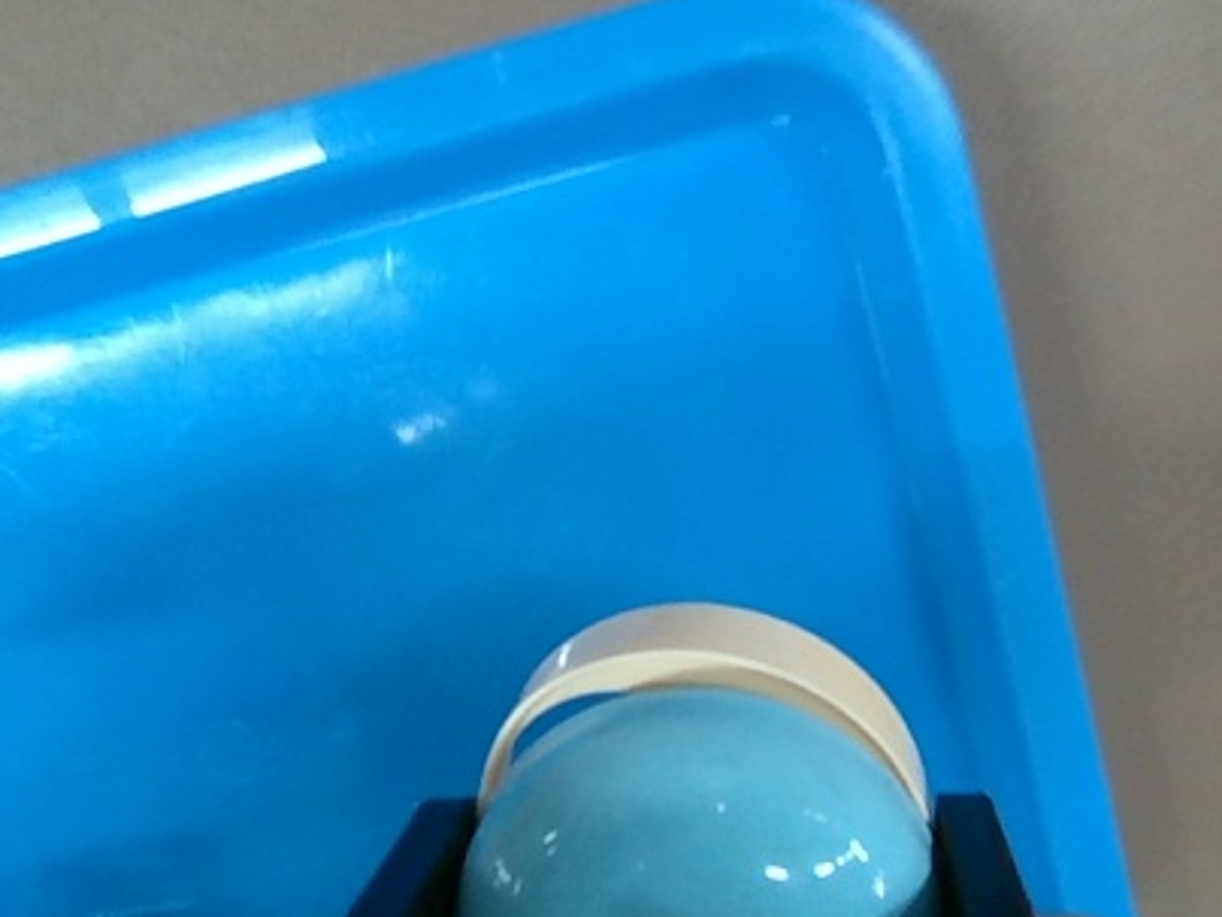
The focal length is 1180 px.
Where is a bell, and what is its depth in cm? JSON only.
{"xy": [703, 873], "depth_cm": 12.0}
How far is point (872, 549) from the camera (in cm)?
25.3
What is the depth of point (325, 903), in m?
0.28
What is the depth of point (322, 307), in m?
0.25
